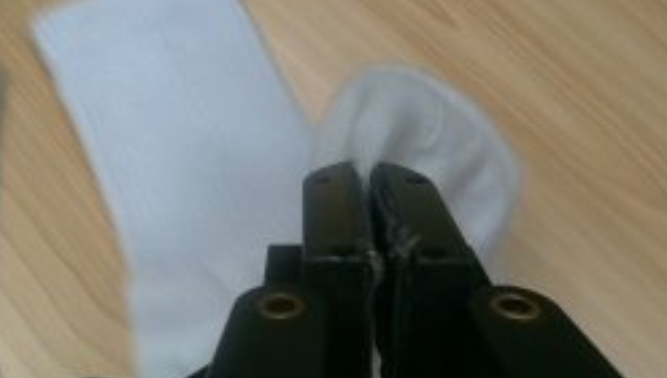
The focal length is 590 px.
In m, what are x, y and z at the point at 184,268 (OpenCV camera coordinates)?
(-0.046, 0.025, 0.180)

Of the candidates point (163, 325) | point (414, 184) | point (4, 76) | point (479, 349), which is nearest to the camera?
point (479, 349)

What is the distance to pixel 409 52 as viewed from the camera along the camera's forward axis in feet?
0.704

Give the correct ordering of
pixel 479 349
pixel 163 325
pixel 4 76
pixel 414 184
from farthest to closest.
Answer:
pixel 4 76
pixel 163 325
pixel 414 184
pixel 479 349

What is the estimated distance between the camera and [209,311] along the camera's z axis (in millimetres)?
177

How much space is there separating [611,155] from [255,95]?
0.412 ft

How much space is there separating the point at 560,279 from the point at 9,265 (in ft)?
0.568

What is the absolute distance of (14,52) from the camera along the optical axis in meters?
0.199

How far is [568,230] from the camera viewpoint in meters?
0.197

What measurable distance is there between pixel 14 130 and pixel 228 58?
0.249ft

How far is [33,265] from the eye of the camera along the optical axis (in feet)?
0.576

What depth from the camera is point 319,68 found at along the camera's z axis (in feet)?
0.685

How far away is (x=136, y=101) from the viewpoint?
19.7cm

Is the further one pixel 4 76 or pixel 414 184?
pixel 4 76

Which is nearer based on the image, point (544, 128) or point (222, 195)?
point (222, 195)

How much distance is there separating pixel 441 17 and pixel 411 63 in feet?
0.079

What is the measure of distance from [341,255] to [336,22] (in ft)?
0.504

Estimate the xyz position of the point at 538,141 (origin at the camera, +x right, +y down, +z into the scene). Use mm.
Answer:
(71, -16, 207)

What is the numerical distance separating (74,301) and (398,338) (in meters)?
0.127

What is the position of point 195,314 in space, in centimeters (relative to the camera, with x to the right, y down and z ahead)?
(-4.2, 3.8, 17.6)

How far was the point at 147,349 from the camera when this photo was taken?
0.171 meters

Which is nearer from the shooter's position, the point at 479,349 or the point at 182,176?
the point at 479,349

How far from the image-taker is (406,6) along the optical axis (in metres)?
0.221
